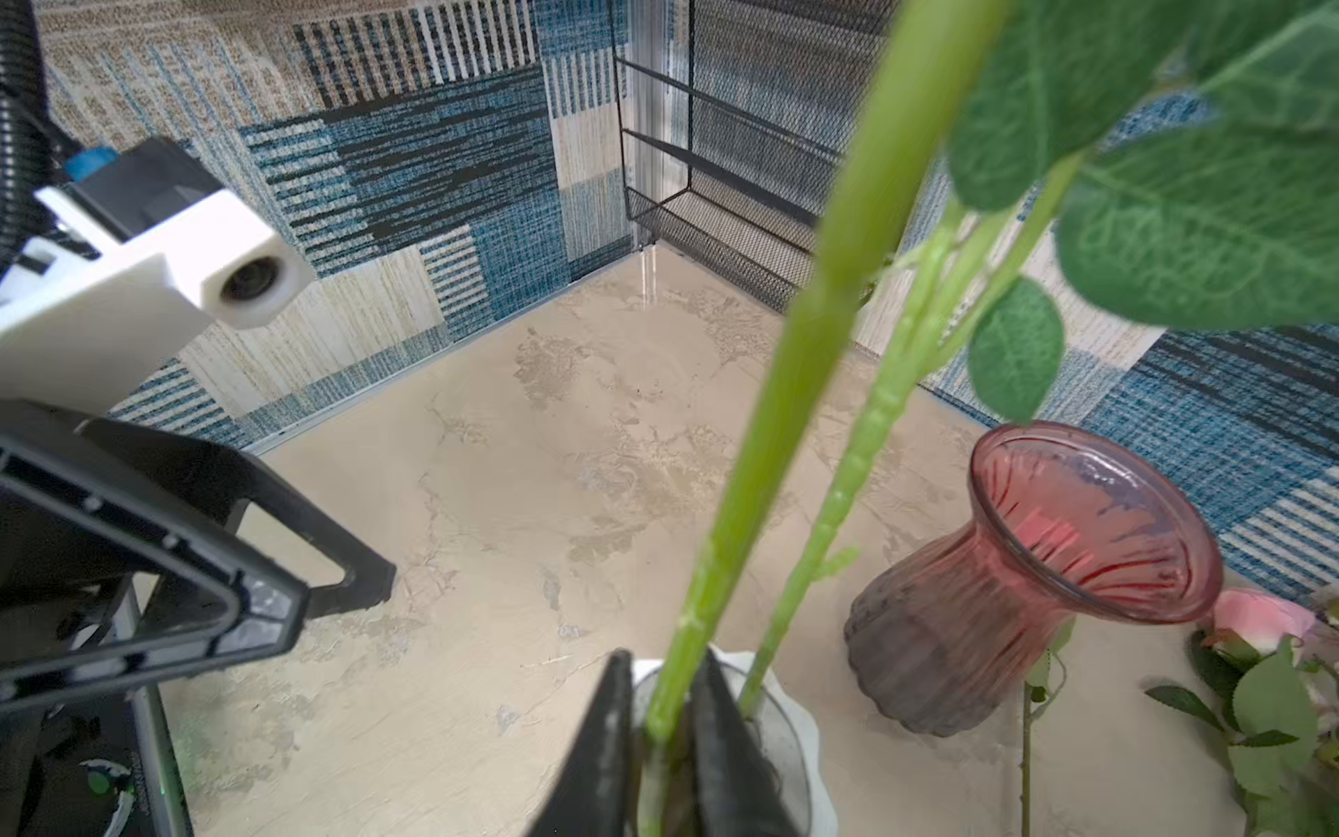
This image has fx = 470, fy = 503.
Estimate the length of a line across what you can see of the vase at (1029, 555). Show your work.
Physical size ≈ 21.7 cm
Opposite edges: (847, 644), (1172, 486)
Apparent size = √((1172 - 847)² + (644 - 486)²) = 361 px
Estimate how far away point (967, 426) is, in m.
0.534
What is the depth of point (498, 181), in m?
0.606
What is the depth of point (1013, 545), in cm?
20.5
